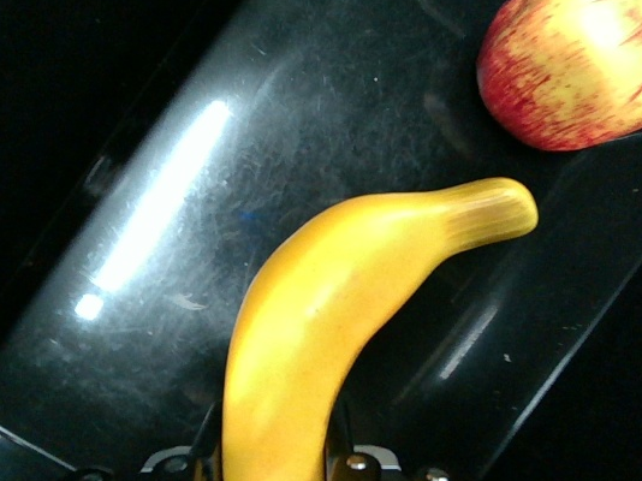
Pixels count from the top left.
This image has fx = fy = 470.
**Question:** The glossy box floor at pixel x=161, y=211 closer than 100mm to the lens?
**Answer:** no

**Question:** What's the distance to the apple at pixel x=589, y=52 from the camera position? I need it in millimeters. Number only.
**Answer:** 142

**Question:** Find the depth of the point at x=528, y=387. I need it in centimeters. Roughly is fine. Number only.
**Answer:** 21

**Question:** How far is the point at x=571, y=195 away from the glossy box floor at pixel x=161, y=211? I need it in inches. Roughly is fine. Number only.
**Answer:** 7

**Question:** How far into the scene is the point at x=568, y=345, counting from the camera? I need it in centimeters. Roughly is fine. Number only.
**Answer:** 22

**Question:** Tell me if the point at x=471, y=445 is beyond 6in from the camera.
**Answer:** yes

